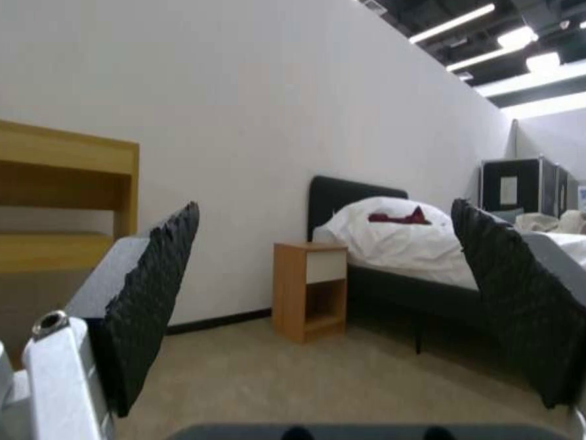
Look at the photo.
> How far away from the viewer does the spot at (215, 275) sit?
Around 7 feet.
> How far away from the viewer does the spot at (404, 352) sit?
Around 6 feet.
> How far away from the viewer does the spot at (178, 24) sit?
Around 6 feet.
> How far away from the viewer does the spot at (221, 41) sit?
Around 7 feet.
